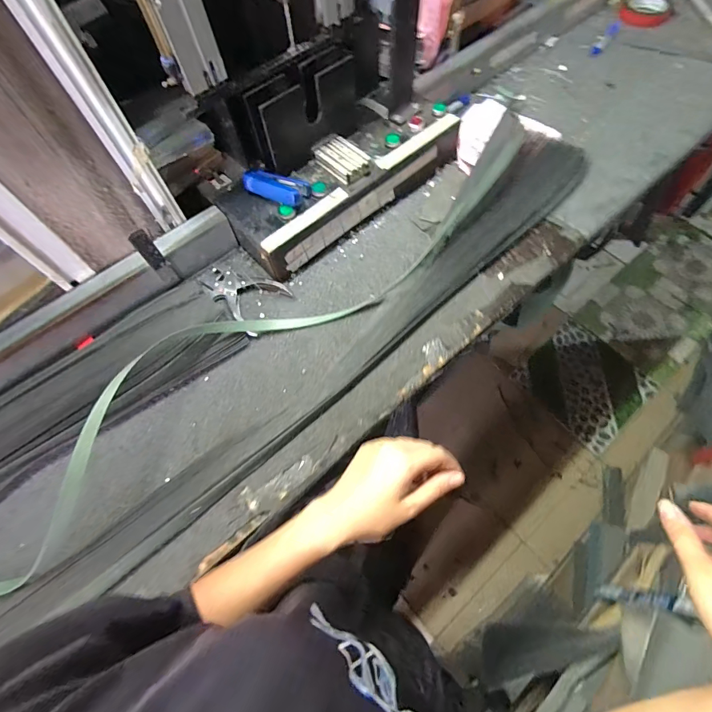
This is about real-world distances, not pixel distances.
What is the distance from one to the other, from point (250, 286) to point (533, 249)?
50.0 cm

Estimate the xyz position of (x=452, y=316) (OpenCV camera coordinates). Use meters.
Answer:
(0.157, -0.065, 0.632)

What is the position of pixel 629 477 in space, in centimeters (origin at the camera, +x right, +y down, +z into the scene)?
(90.3, 39.4, 132.4)

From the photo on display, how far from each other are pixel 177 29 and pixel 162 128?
0.192 m

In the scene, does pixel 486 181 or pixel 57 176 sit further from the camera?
pixel 486 181

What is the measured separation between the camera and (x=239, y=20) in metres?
0.519

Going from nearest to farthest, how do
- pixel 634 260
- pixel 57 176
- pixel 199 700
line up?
pixel 199 700 < pixel 57 176 < pixel 634 260

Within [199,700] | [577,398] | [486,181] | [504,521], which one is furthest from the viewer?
[577,398]

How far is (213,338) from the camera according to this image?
0.610m

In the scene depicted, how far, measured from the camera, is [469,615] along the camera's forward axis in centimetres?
132.6

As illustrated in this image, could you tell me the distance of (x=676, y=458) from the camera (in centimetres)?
128.8

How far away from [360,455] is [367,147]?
559mm

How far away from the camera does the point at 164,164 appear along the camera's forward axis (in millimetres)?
618

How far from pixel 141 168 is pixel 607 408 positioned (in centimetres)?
175.7

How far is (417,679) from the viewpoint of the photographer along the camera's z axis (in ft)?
1.315

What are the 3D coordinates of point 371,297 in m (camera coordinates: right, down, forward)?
(0.026, -0.101, 0.659)

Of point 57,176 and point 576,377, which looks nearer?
point 57,176

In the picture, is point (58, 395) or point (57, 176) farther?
point (58, 395)

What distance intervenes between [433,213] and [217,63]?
42.0cm

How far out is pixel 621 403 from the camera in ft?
5.265

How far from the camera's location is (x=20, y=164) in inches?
17.30

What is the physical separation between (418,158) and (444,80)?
0.725 ft

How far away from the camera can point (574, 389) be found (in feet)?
5.361
